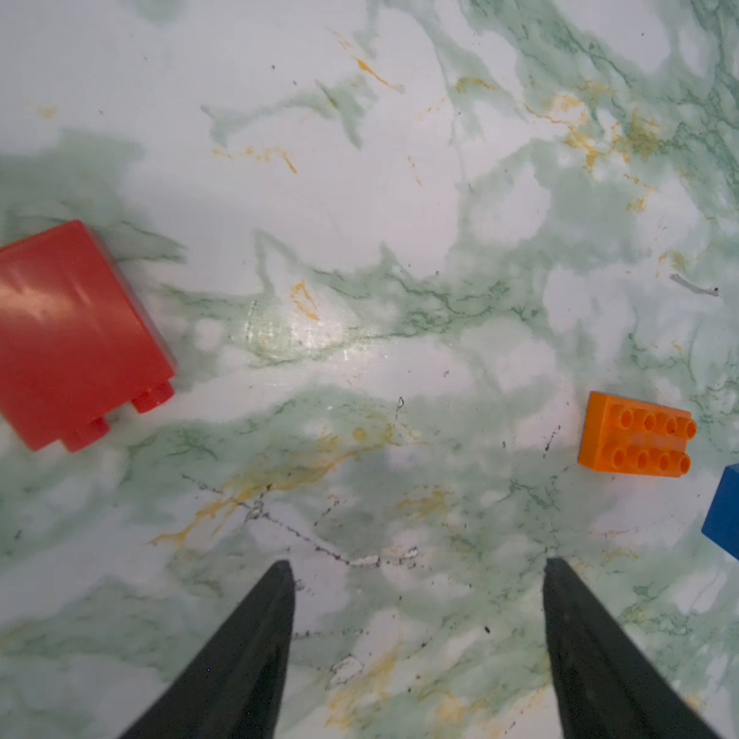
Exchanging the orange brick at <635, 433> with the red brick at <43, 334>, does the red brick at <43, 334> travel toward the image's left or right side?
right
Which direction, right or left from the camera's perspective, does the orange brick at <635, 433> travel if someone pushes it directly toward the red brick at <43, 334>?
left
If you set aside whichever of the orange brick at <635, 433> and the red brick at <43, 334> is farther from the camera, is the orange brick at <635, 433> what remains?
no
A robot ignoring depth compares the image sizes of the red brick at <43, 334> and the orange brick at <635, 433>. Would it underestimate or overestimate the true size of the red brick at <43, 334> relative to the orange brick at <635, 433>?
overestimate
